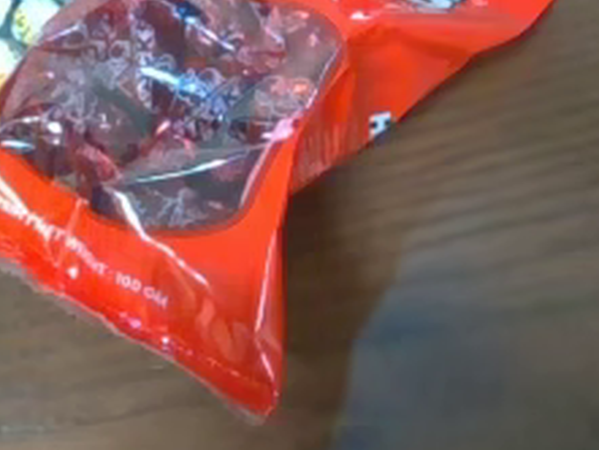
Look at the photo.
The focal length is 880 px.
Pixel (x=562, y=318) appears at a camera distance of 20.5 cm.
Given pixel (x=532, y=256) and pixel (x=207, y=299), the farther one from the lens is pixel (x=532, y=256).
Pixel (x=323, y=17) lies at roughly 20.6 cm from the camera.
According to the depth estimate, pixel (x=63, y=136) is 19.7 cm from the camera.
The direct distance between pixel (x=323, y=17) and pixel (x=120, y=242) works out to 7.1 cm.
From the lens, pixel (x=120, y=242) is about 18.7 cm away.
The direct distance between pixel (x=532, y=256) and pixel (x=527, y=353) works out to 2.4 cm.
